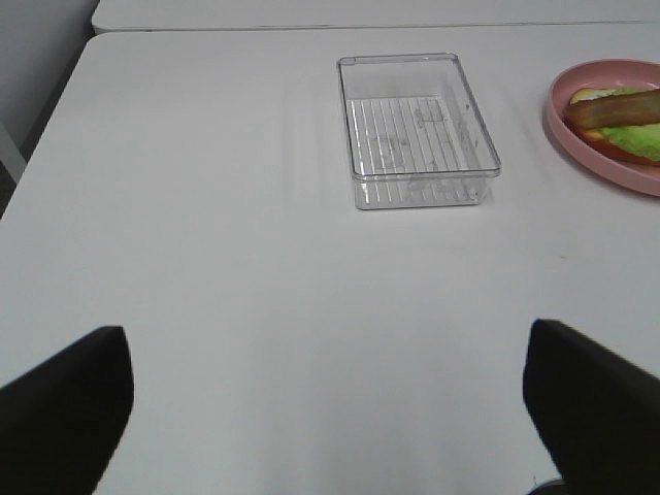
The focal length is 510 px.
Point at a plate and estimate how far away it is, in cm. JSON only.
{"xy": [615, 72], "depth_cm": 59.5}
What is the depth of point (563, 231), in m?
0.466
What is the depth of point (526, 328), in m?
0.400
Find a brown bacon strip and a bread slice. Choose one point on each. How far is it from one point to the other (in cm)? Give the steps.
Brown bacon strip: at (637, 108), depth ~ 51.8 cm
Bread slice: at (601, 139), depth ~ 51.4 cm
Gap across the image ~ 5.0 cm
Depth gap = 51.8 - 51.4 = 0.4 cm
Total distance = sqrt(gap across the image**2 + depth gap**2) = sqrt(5.0**2 + 0.4**2) = 5.0 cm
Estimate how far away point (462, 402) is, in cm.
36.1
